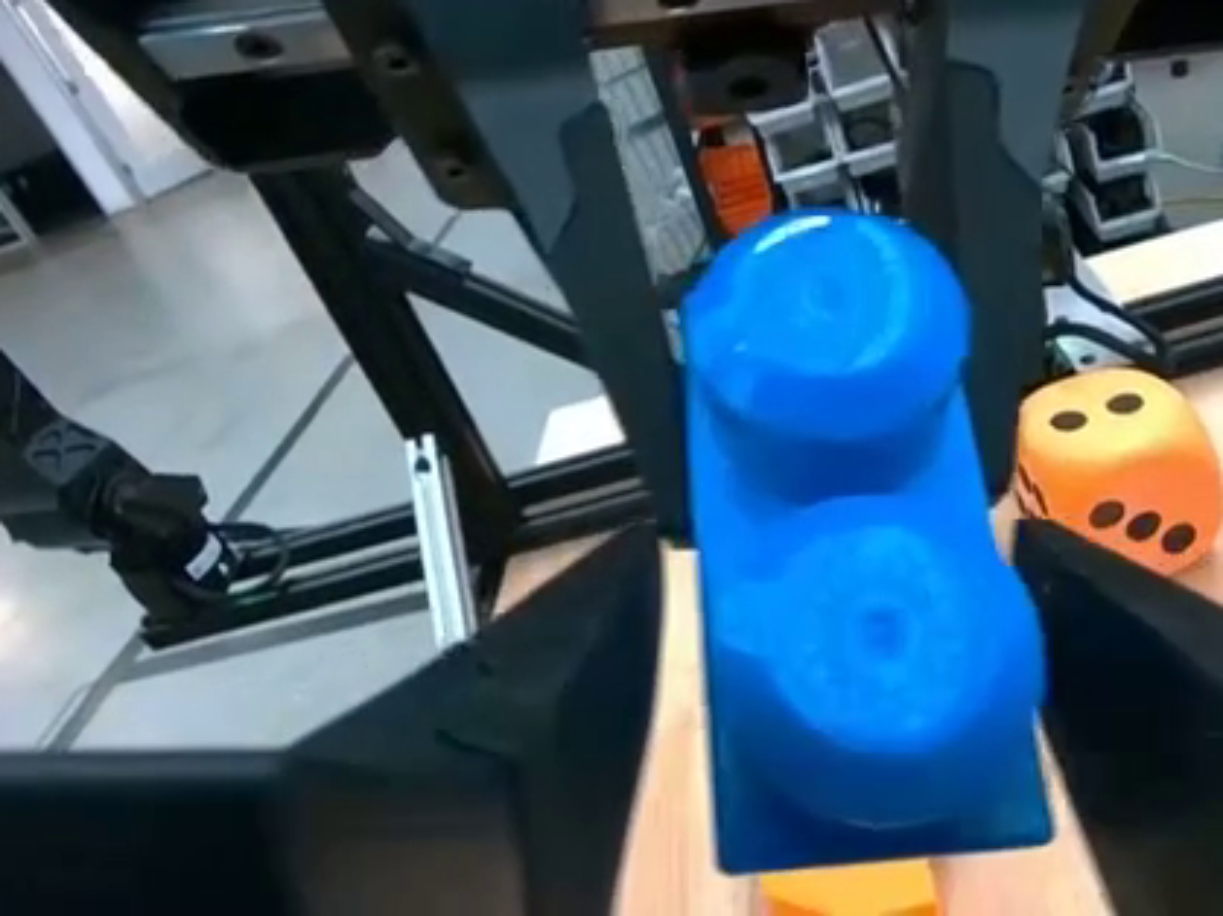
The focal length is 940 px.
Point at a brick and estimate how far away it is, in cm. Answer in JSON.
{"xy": [856, 567], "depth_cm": 7.7}
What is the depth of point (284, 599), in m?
0.664
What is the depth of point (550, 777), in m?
0.064
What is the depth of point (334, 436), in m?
2.835
